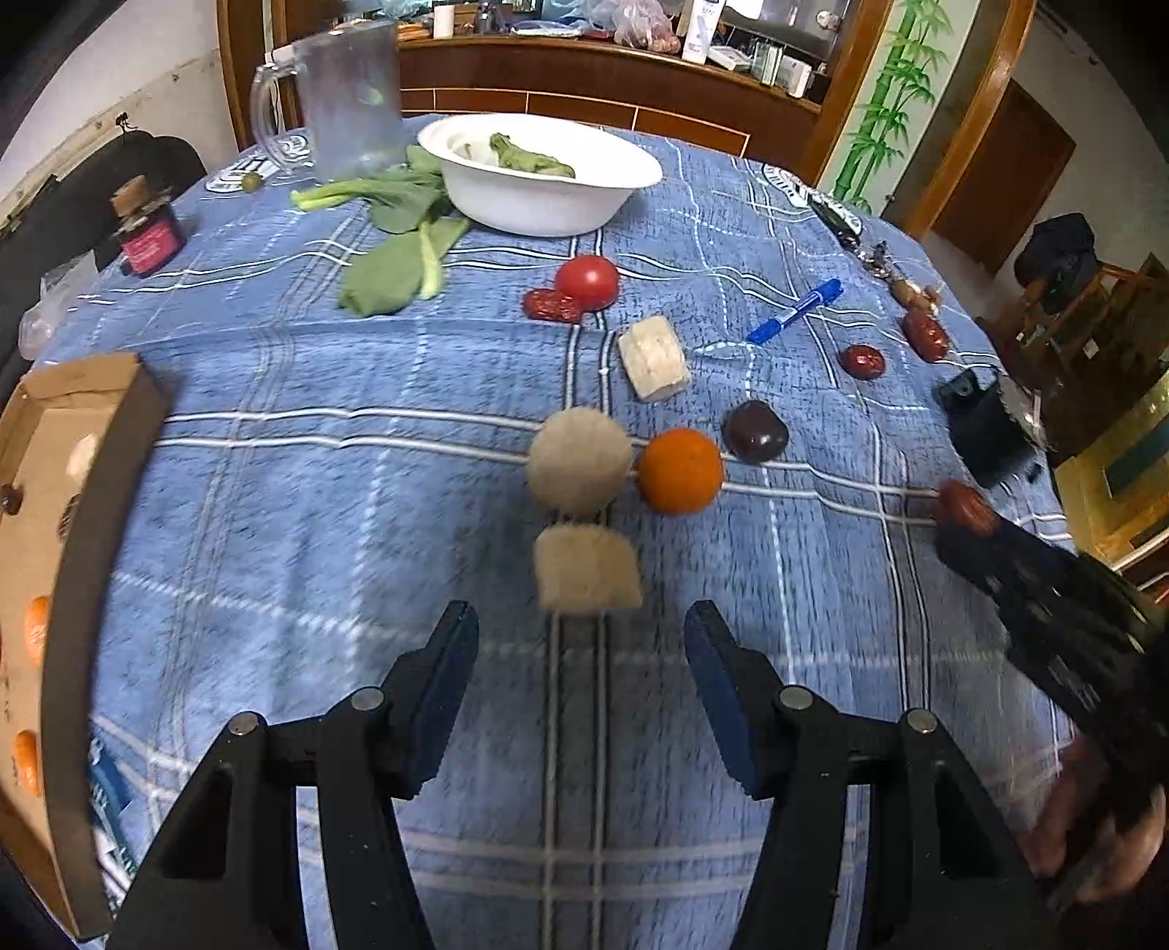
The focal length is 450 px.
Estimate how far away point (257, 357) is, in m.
0.18
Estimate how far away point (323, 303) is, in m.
0.20
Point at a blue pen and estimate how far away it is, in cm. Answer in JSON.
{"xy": [830, 288], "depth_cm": 26.2}
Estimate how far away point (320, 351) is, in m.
0.18
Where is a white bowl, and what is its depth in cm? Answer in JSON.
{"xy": [517, 202], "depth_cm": 20.6}
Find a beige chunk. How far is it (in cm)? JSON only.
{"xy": [586, 568], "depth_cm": 12.9}
